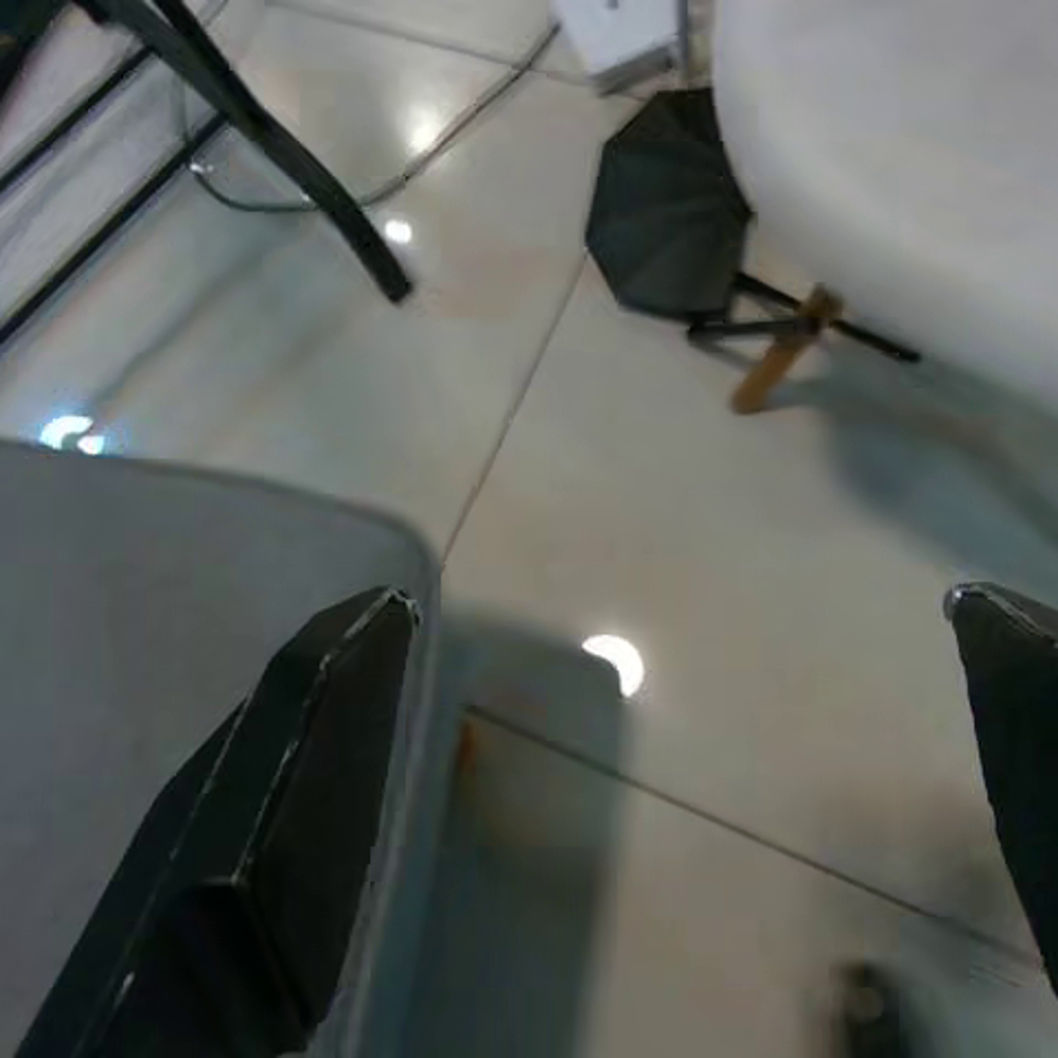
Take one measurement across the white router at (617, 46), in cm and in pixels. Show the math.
Actual size ≈ 11.3 cm
Edge pixels: (571, 46), (684, 46)
Size in pixels = 684 − 571 = 113 px
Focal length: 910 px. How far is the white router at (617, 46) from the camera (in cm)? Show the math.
Depth = focal length × actual size ÷ size in pixels = 910 × 11.3 ÷ 113 = 91.0 cm
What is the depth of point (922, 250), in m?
0.382
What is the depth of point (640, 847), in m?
0.768
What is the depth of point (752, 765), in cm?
75.7
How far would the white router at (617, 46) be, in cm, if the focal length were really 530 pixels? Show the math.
Depth = focal length × actual size ÷ size in pixels = 530 × 11.3 ÷ 113 = 53.0 cm
